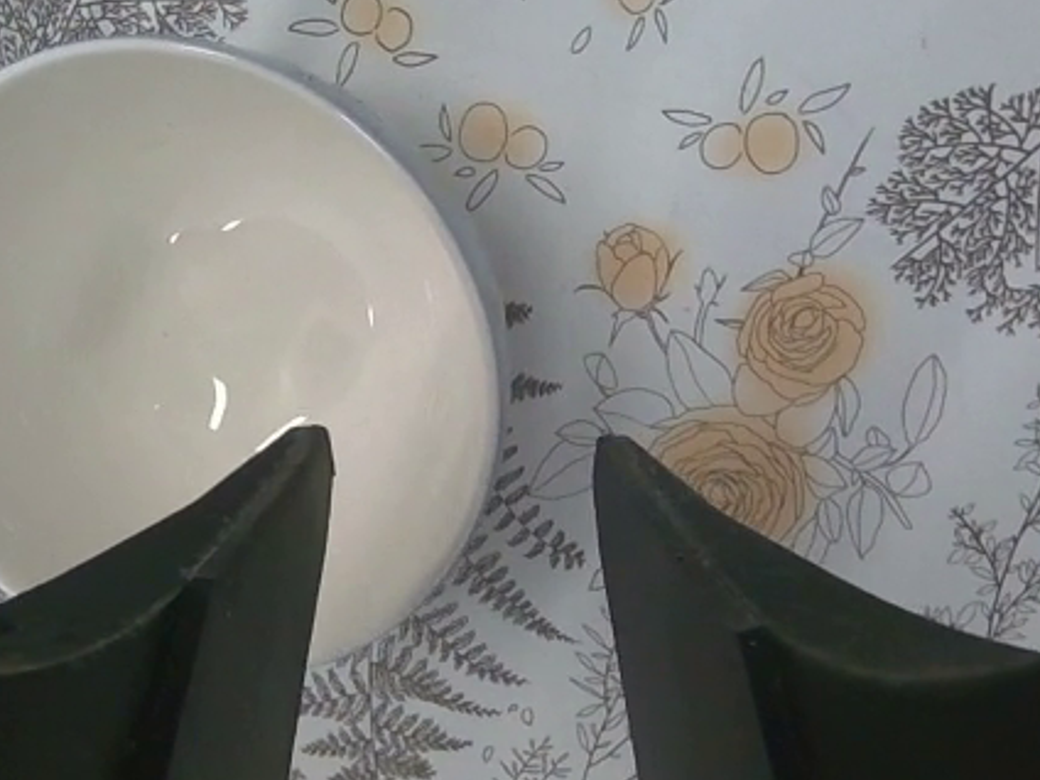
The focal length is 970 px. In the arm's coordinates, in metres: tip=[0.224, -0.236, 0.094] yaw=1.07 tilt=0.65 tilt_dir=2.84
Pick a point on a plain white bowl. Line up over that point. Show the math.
Plain white bowl: at (153, 261)
Spot straight below the gripper: (471, 430)
Error right in the image ~ -0.087 m
Error up in the image ~ 0.016 m
Image right, in the arm's axes = (cos(yaw), sin(yaw)) = (cos(1.07), sin(1.07)) = (0.480, 0.877)
Image up, in the arm's axes = (-sin(yaw), cos(yaw)) = (-0.877, 0.480)
Move = error right * image right + error up * image up = -0.087 * (0.480, 0.877) + 0.016 * (-0.877, 0.480) = (-0.056, -0.069) m
Goal = tip + move = (0.224, -0.236) + (-0.056, -0.069) = (0.168, -0.305) m
Length of the move = sqrt((-0.056)**2 + (-0.069)**2) = 0.089 m
Already lined up (within 0.02 m)? 0.089 >= 0.02, so no
